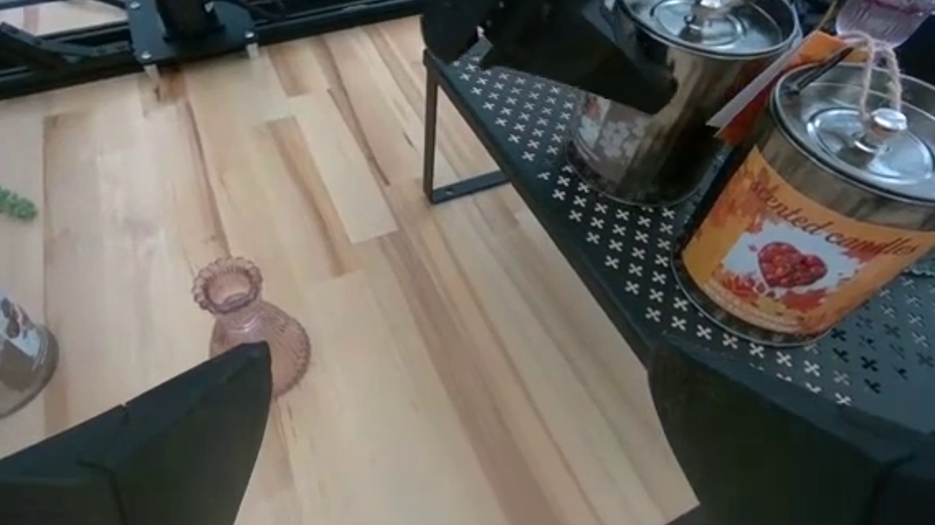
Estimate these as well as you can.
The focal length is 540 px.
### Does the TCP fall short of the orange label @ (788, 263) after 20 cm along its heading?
No

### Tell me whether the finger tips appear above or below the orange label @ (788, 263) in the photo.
Below

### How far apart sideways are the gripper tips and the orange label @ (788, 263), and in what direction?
Right 130 mm

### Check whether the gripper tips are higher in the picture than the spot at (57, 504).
Yes

